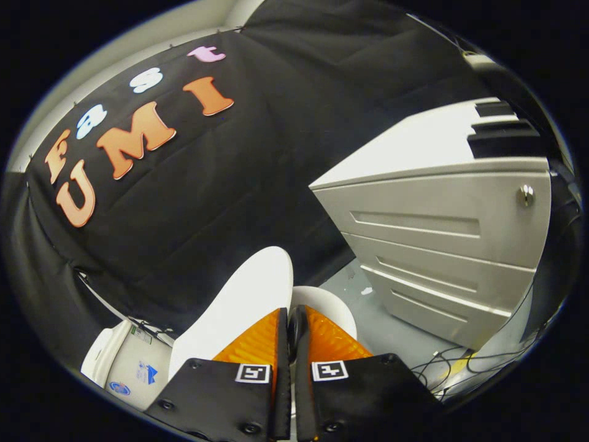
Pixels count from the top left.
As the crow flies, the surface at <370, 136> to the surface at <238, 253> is 1196 millimetres.
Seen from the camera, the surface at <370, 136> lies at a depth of 1140 millimetres.
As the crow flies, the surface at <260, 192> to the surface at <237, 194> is 128 millimetres.
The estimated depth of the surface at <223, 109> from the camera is 861 millimetres.
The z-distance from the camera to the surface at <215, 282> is 1048 millimetres.
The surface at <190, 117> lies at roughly 801 millimetres from the camera.
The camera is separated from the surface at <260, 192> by 1049 millimetres.
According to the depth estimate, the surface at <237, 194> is 999 millimetres from the camera.
